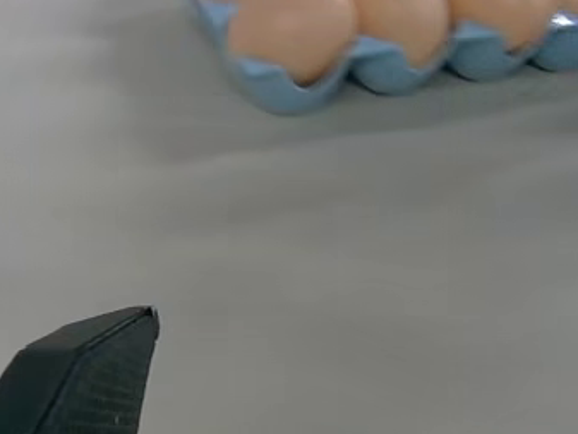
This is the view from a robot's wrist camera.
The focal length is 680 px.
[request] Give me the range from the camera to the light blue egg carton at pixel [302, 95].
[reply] Roughly 265 mm
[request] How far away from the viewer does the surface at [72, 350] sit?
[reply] Roughly 77 mm
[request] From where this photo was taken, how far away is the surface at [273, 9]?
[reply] Roughly 267 mm
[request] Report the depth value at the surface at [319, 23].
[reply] Roughly 265 mm
